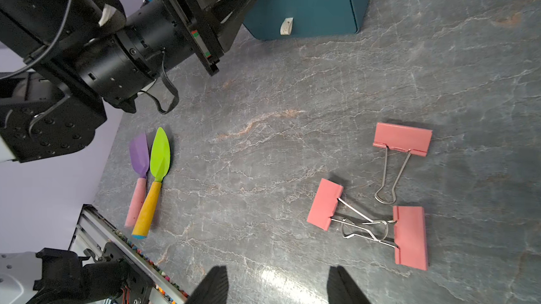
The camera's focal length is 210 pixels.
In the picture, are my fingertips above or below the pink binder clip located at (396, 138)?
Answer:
below
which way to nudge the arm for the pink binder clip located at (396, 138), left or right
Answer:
right
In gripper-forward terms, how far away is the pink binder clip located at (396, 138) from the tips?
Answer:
0.148 m
